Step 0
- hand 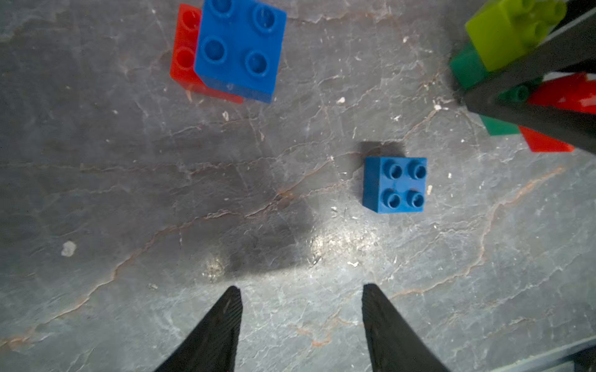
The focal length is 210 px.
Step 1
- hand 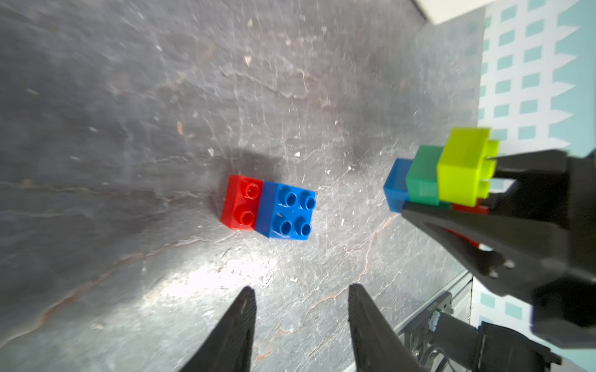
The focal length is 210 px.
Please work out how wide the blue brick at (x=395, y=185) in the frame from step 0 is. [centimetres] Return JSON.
{"estimate_cm": 3.7}
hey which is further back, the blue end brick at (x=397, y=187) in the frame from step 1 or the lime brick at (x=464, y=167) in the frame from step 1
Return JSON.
{"estimate": "blue end brick"}
